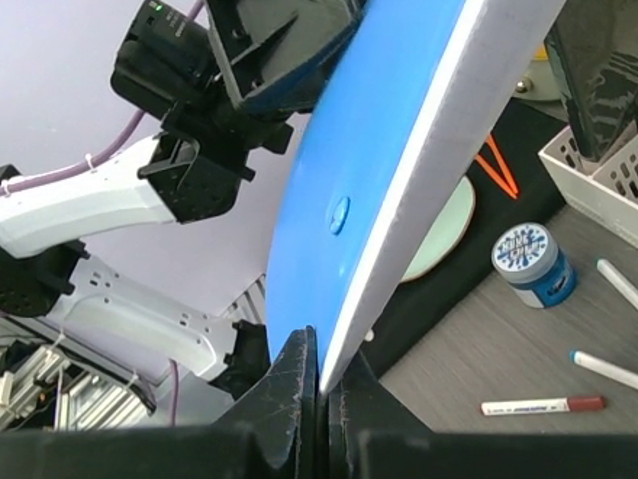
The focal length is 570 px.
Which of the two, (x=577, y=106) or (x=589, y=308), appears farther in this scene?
(x=589, y=308)

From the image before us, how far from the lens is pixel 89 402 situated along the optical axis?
1.166 metres

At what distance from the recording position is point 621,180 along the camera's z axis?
56.5 cm

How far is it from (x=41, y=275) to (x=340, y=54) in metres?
0.420

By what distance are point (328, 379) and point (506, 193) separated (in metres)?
0.674

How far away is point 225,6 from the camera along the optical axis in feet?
1.009

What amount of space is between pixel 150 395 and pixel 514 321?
26.46 inches

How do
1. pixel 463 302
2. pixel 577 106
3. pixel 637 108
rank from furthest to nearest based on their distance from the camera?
pixel 463 302, pixel 637 108, pixel 577 106

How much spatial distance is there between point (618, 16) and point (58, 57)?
2.180ft

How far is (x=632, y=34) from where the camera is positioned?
486 millimetres

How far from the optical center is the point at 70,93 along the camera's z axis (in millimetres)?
791

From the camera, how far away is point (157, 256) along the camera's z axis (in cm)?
95.0

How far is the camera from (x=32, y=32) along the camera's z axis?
0.747m

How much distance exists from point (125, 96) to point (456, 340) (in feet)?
1.436

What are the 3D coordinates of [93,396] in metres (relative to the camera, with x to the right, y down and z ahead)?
(-0.464, 0.325, 1.164)

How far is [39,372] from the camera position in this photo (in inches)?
54.64

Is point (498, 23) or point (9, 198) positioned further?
point (9, 198)

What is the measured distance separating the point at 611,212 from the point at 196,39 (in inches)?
16.67

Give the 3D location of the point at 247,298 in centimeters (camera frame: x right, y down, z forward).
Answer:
(-12.7, 10.5, 100.9)

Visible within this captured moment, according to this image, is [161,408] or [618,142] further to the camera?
[161,408]

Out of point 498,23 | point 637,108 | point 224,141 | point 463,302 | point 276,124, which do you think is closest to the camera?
point 498,23

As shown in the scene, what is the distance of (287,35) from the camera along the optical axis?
0.931 ft

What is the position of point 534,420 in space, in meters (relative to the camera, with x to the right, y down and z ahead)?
(0.207, 0.174, 0.529)
